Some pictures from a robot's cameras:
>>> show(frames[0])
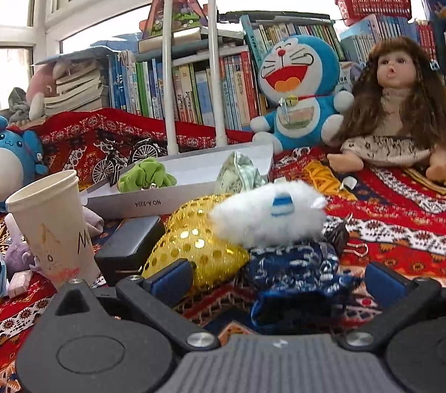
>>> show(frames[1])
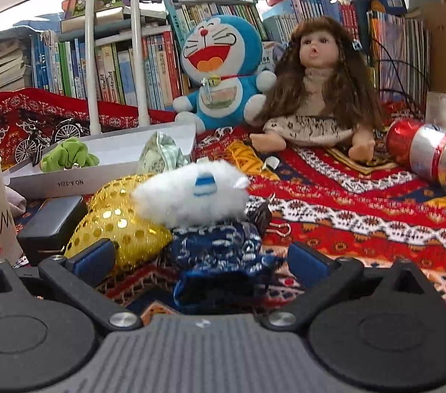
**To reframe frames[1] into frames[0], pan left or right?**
left

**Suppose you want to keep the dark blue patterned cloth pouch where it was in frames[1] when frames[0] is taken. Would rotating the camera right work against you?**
no

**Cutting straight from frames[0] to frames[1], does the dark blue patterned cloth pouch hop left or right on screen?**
left

